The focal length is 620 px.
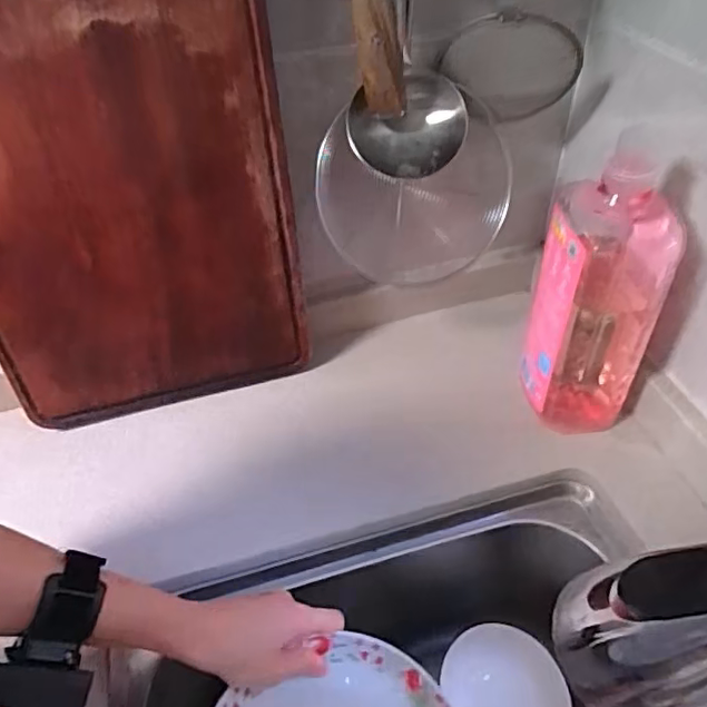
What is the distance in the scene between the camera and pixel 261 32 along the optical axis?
1.450ft

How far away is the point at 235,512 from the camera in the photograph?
52.8 centimetres

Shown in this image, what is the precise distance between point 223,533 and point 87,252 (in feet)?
0.82

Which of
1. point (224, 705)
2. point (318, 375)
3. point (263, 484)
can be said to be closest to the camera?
point (224, 705)

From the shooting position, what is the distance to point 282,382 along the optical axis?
61.9 centimetres

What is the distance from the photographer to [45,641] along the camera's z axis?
15.21 inches

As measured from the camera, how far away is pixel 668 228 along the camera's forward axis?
18.90 inches

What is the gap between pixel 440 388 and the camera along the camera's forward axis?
60.6cm

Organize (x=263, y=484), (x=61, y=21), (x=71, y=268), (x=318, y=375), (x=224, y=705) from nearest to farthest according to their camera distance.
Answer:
(x=61, y=21)
(x=224, y=705)
(x=71, y=268)
(x=263, y=484)
(x=318, y=375)

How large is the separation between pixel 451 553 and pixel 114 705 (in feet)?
1.11

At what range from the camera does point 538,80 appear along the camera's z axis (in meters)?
0.52

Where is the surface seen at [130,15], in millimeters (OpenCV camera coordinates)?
(-147, -224, 402)

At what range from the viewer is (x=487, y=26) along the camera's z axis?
0.47 m

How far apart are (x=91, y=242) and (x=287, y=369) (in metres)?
0.22

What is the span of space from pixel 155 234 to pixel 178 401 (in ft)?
0.59

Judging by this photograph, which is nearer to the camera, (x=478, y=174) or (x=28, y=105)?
(x=28, y=105)

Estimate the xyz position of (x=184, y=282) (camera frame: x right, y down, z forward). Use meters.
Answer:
(-0.146, -0.061, 0.532)

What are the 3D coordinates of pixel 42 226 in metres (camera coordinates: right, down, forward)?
(-0.233, -0.095, 0.462)

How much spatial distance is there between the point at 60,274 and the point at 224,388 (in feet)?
0.61

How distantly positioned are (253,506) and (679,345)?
1.268ft

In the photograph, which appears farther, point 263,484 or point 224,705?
point 263,484

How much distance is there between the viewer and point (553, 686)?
55.0 cm

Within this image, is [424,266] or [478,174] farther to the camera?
[424,266]
